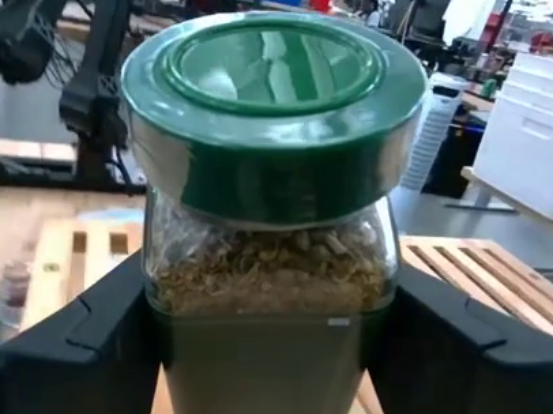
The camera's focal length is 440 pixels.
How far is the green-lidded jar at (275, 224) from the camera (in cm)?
8.0
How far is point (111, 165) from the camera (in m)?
0.70
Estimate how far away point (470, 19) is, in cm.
379.6
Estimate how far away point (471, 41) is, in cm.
368.7
